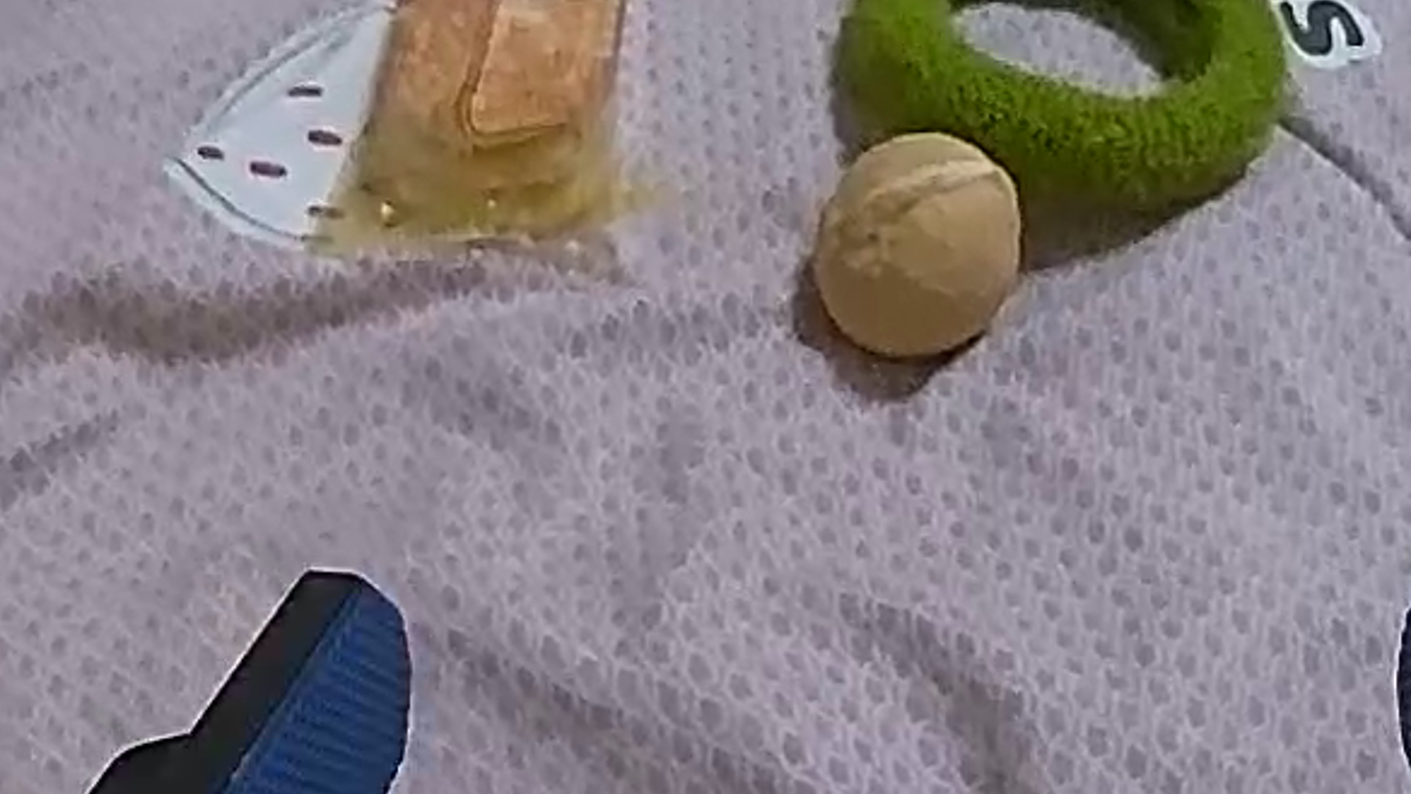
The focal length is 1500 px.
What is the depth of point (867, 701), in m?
0.177
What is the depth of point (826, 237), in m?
0.225
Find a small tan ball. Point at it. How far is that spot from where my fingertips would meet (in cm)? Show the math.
Where the fingertips would meet: at (914, 581), depth: about 13.1 cm
Small tan ball: at (920, 230), depth: about 21.7 cm
Ahead = object depth - fingertip depth = 21.7 - 13.1 = 8.6 cm
Right of the fingertips: about 0.1 cm
Down from the fingertips: about -2.9 cm
Straight-line distance = sqrt(ahead^2 + right^2 + down^2) = sqrt(8.6^2 + 0.1^2 + (-2.9)^2) = 9.1 cm
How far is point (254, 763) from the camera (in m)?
0.086
